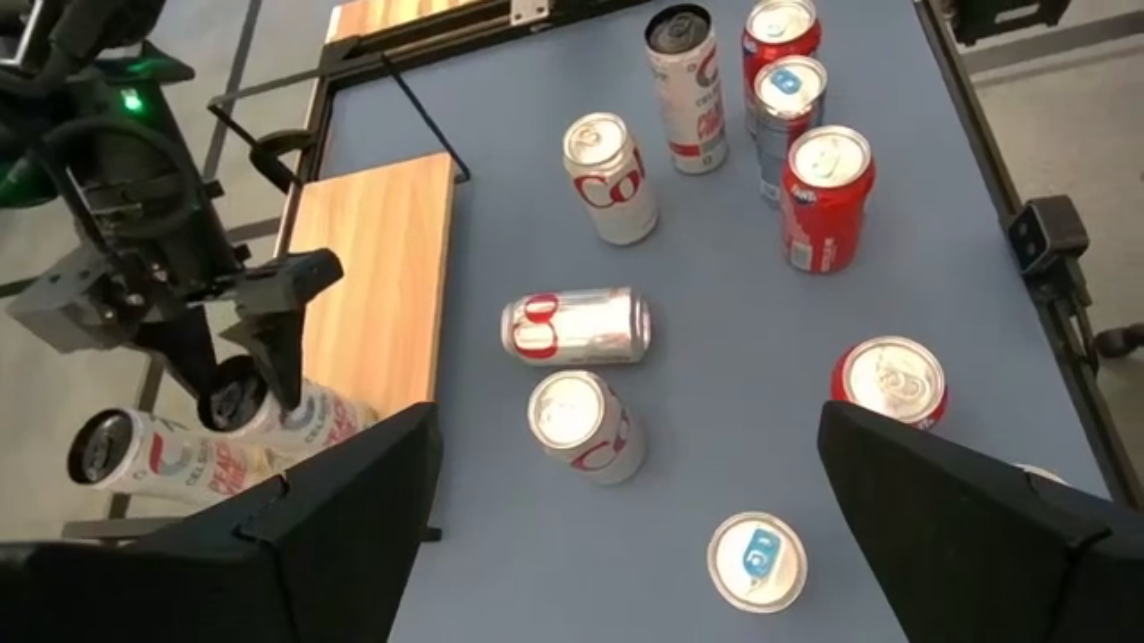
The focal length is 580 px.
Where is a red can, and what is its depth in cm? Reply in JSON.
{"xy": [828, 172], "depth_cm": 41.9}
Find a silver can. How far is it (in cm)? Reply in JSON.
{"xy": [601, 150], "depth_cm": 48.9}
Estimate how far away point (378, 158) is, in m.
0.750
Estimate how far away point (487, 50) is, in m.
0.773
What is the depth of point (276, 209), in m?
1.911
